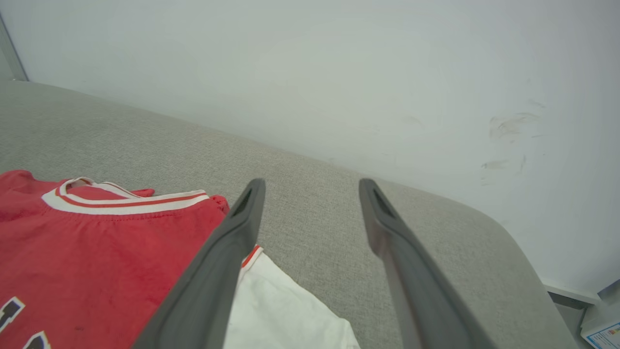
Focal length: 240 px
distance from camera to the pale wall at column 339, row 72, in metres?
0.496
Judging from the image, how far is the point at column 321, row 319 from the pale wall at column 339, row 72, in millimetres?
451
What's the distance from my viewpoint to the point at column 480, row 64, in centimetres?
42.5
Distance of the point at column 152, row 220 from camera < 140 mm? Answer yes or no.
No
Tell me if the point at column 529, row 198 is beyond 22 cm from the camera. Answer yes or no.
Yes
